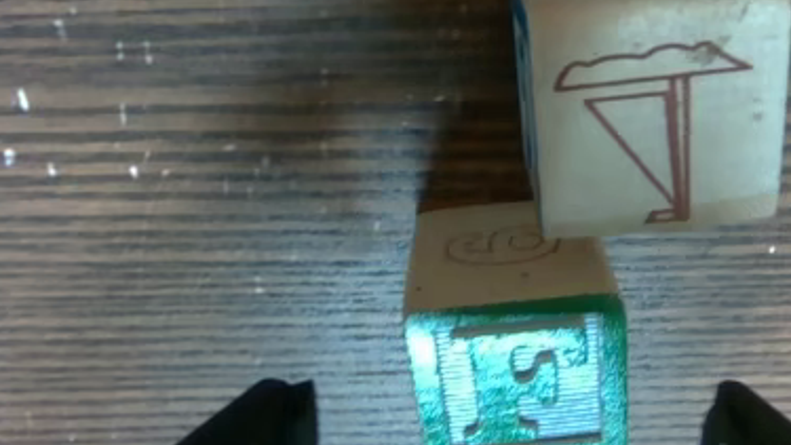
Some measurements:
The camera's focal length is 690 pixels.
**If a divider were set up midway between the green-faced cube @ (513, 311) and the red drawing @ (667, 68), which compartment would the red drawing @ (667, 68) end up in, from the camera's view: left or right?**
right

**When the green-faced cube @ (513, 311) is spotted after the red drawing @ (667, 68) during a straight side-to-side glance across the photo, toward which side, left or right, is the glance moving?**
left

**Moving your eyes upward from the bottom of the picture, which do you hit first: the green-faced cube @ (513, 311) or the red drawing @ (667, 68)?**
the green-faced cube

